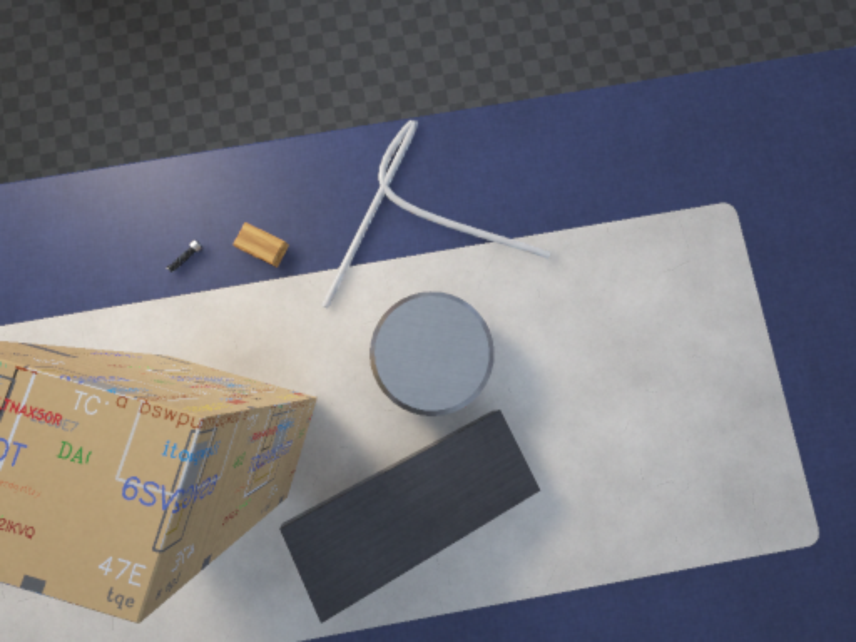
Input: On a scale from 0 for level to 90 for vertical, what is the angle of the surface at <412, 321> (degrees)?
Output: 0 degrees
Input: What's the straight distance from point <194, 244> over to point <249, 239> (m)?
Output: 0.04 m
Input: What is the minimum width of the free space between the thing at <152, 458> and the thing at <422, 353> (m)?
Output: 0.05 m
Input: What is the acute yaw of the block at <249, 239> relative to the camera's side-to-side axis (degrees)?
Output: 26 degrees
